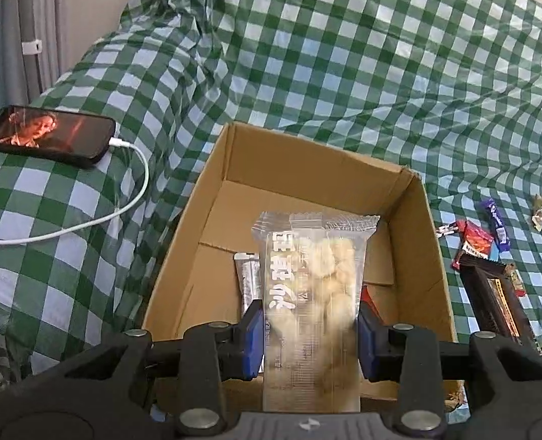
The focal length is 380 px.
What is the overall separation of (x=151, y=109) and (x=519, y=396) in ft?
1.731

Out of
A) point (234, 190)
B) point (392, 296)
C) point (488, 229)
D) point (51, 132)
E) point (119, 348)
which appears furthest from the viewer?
point (488, 229)

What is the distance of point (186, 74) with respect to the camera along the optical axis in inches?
24.38

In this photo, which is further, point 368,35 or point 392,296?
point 368,35

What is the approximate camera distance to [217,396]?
68mm

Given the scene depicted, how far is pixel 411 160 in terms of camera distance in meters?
0.732

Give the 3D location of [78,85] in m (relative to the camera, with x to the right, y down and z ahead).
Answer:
(-0.268, -0.182, 0.445)

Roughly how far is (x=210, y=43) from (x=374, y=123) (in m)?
0.365

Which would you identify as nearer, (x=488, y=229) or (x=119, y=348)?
(x=119, y=348)

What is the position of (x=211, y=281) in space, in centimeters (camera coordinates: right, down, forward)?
(-7.2, 7.3, 44.4)

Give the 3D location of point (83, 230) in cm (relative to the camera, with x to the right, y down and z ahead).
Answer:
(-18.2, 1.0, 33.3)

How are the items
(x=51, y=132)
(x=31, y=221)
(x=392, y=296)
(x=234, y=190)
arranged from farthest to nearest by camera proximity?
(x=234, y=190), (x=392, y=296), (x=51, y=132), (x=31, y=221)

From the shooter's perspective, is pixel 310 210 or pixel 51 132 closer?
pixel 51 132

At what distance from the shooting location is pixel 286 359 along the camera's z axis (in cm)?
13.7

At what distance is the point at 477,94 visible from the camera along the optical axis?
70.1cm

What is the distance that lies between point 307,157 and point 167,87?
0.818 ft

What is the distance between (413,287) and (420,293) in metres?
0.024

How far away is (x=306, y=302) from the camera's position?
0.466ft

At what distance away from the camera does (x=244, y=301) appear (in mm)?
421

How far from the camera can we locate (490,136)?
2.408 feet

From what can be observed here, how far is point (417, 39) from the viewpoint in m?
0.677

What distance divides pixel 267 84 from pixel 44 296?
0.605 metres

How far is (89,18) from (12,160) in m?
0.778
